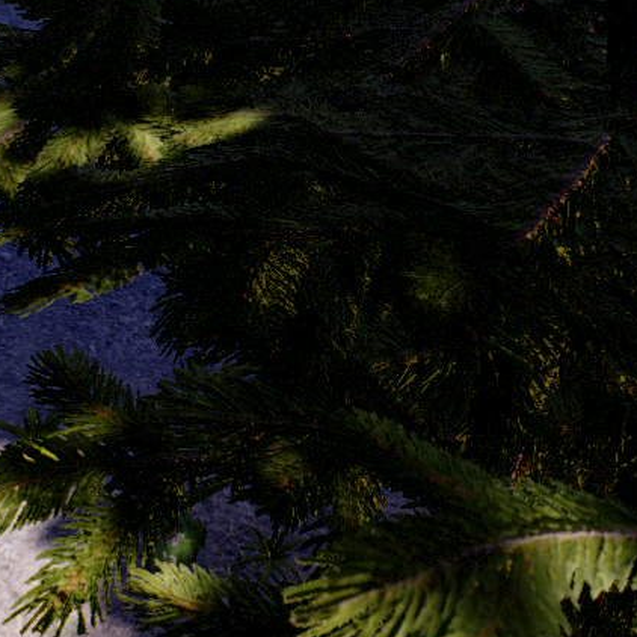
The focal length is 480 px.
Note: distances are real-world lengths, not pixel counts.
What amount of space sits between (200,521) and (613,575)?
2.61 meters

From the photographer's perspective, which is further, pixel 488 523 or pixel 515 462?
pixel 515 462

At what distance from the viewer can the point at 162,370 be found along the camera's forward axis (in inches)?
143

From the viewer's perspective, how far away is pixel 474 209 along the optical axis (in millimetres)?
1218

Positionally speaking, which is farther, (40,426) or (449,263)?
(40,426)

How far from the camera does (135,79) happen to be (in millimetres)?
1655

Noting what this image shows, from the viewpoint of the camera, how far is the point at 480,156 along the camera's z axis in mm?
1372

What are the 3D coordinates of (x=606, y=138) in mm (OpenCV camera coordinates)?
(955, -605, 1545)

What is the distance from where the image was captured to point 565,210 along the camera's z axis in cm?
127

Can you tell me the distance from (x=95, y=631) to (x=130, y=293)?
7.99 feet

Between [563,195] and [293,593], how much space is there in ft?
4.09

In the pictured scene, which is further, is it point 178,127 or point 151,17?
point 151,17

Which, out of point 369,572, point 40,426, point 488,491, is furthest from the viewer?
point 40,426

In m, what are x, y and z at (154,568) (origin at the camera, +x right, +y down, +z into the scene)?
(-0.81, 1.22, 2.55)

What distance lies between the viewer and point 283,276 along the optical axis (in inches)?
32.9

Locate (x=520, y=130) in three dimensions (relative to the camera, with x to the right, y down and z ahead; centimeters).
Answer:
(65, -61, 150)

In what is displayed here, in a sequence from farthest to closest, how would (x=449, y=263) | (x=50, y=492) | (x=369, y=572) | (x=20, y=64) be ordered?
(x=20, y=64), (x=50, y=492), (x=449, y=263), (x=369, y=572)

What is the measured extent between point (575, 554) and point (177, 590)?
89 cm

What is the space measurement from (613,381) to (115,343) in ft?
10.5

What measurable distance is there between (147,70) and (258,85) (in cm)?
46

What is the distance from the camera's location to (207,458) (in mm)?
1302

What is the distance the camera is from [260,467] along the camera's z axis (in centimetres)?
130

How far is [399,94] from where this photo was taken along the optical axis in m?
1.53
